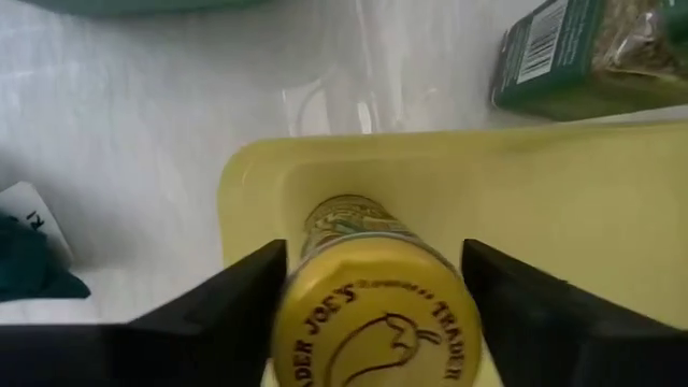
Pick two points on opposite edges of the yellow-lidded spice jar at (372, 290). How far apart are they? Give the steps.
Physical size: about 4.0 cm
Opposite edges: (284, 290), (468, 290)
Size in pixels = 468 - 284 = 184 px
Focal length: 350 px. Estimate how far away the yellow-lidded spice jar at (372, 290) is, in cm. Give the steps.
Depth = focal length * physical size / size in pixels = 350 * 4.0 / 184 = 7.6 cm
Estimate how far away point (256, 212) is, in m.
0.188
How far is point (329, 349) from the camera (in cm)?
7.5
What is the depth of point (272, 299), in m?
0.088
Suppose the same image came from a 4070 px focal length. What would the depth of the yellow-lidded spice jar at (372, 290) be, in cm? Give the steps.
Depth = focal length * physical size / size in pixels = 4070 * 4.0 / 184 = 88.5 cm
